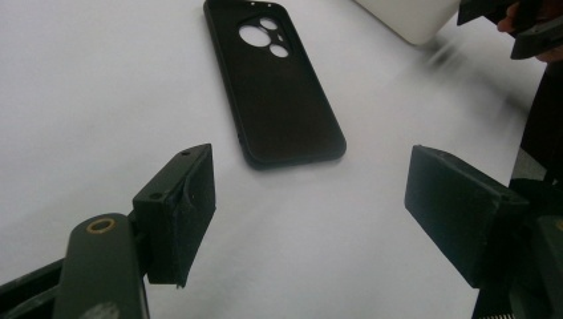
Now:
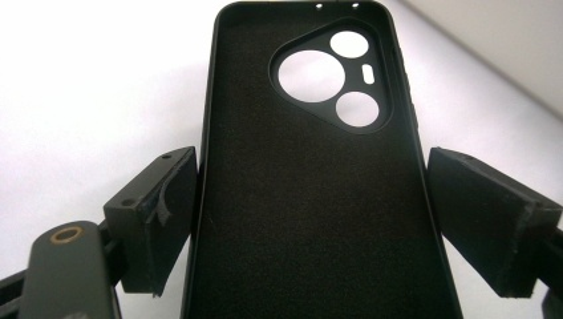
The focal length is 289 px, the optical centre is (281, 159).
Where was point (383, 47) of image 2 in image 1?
moved
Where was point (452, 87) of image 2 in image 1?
[341, 16]
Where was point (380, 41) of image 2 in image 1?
moved
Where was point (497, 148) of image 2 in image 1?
[368, 48]
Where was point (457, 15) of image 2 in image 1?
out of view
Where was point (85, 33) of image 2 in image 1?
out of view
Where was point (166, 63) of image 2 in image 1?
out of view
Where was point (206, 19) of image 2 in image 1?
out of view
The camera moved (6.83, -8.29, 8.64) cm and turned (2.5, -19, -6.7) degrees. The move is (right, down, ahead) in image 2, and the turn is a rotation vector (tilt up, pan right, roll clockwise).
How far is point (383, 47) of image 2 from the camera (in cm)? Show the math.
In image 1: it moved, so can't triangulate
Estimated depth ≈ 11.0 cm
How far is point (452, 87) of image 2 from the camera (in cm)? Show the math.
In image 1: (341, 16)
Lens distortion: small
With the camera's turn undone = (341, 16) rotated by (-2.5, 19, 6.7) degrees = (469, 27)
Shift in y = 27 − 87 = -60 px
Pixels from centre = 27 − 159 = -132 px
Depth = (focal length × move down − pixels from centre × move ahead) / shift = (289 × (-8.29) − (-132) × 8.64) / (-60) = (-2395.81 − (-1140.48)) / (-60) = -1255.33 / (-60) = 20.9 cm
